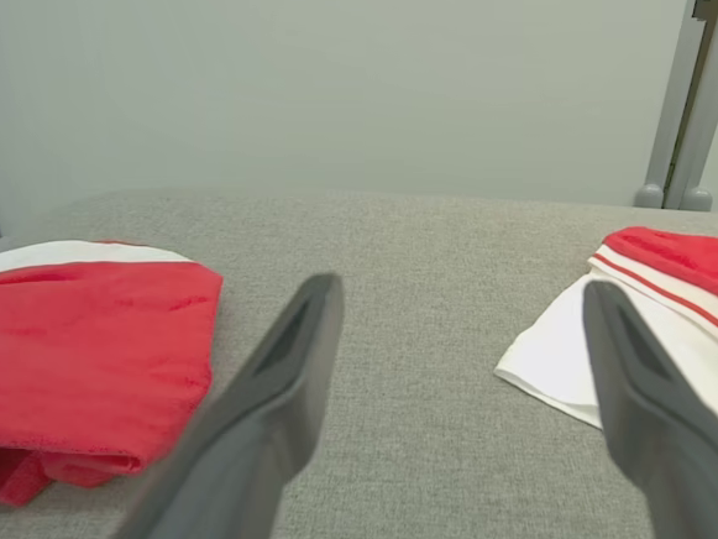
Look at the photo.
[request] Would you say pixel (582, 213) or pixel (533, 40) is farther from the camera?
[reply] pixel (533, 40)
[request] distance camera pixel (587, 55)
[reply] 73.8 cm
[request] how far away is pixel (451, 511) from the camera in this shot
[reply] 22.8 cm
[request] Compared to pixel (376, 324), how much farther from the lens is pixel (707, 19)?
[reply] 37.9 cm
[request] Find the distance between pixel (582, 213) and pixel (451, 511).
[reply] 29.3 cm
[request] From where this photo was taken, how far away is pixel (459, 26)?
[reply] 74.5 cm
